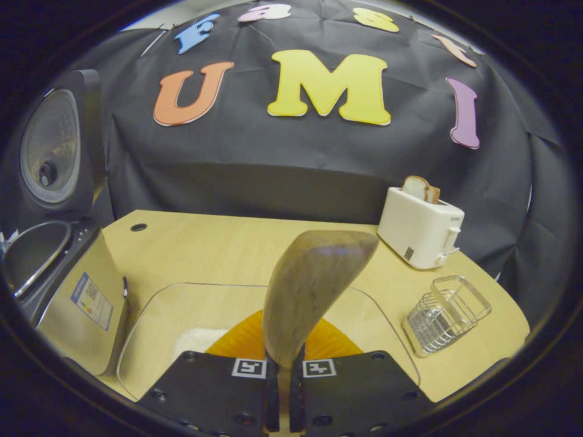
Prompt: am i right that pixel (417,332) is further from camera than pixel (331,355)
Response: Yes

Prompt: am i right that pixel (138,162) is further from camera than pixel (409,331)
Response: Yes

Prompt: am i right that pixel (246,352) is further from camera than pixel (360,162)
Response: No

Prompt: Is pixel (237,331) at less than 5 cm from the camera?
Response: No

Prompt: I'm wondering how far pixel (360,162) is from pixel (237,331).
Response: 56.8 cm

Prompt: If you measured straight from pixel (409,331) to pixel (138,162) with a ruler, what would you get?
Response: 102.5 cm

